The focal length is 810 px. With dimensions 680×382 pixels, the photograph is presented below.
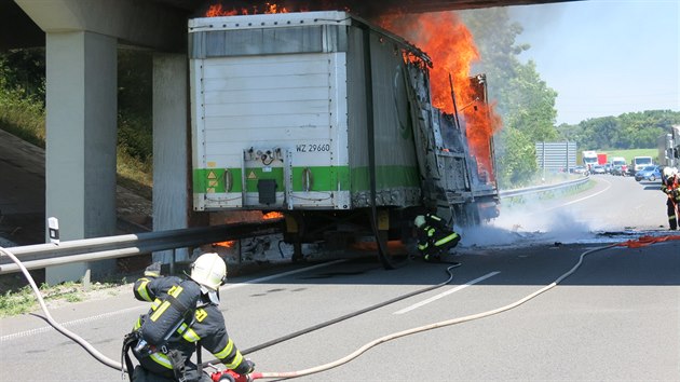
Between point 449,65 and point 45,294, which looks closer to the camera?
point 45,294

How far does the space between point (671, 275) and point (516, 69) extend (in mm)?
54732

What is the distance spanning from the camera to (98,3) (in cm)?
1380

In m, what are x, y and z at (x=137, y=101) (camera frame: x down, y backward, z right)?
(-3.34, -30.44, -7.59)

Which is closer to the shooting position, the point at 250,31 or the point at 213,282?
the point at 213,282

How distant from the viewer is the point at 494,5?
16891 millimetres

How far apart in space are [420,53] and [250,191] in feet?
16.6

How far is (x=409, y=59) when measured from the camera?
49.6ft

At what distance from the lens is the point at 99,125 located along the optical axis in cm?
1381

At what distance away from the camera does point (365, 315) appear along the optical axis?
894 centimetres

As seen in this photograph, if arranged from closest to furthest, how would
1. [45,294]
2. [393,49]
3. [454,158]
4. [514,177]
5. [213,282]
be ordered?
1. [213,282]
2. [45,294]
3. [393,49]
4. [454,158]
5. [514,177]

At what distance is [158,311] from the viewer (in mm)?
4355

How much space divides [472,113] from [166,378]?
1568 centimetres

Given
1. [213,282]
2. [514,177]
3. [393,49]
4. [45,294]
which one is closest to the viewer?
[213,282]

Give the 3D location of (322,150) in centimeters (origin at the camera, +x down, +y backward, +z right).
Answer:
(-61, -1214, -27)

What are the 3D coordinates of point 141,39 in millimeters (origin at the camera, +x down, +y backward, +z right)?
(-2878, -15406, -3759)

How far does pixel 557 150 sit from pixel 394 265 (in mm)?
49455

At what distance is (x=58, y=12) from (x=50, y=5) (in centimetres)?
16

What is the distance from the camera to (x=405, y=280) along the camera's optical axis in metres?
12.0

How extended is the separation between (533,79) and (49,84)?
68056 mm

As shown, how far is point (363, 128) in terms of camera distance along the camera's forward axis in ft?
41.5

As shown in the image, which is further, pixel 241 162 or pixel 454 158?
pixel 454 158

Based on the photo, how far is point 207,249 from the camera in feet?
53.3
